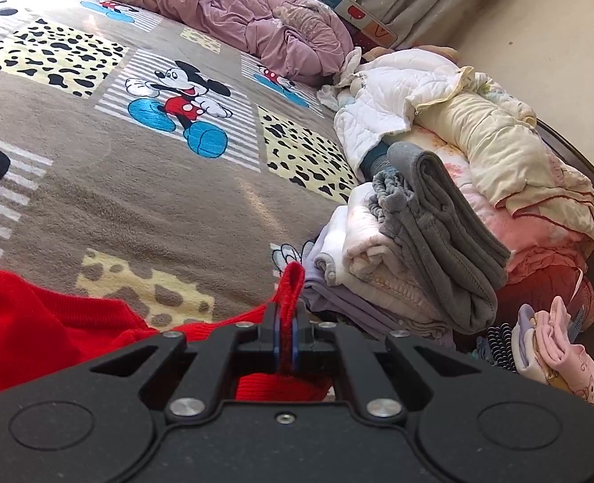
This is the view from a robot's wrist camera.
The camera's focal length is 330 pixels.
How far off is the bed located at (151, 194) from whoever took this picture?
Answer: around 0.381 m
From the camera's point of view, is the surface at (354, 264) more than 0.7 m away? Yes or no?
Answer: no
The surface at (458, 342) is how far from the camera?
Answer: around 0.498 m
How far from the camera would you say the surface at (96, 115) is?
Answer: around 0.403 m
